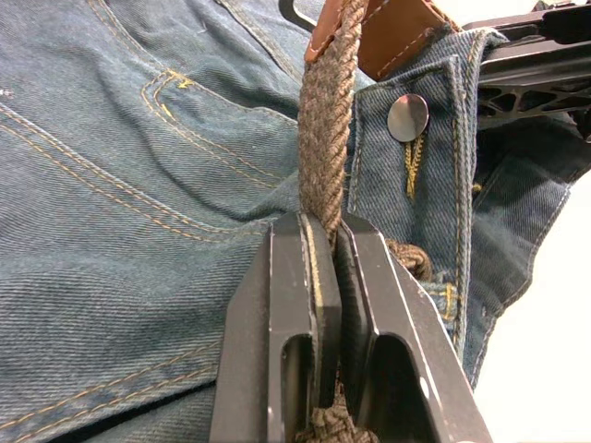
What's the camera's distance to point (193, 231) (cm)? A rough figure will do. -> 15 cm
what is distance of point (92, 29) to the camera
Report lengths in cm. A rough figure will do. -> 20 cm
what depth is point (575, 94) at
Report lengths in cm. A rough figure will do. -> 13 cm
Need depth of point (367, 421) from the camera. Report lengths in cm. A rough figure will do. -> 6 cm
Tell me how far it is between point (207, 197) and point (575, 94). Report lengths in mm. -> 149 mm
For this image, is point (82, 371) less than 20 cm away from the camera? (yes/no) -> Yes
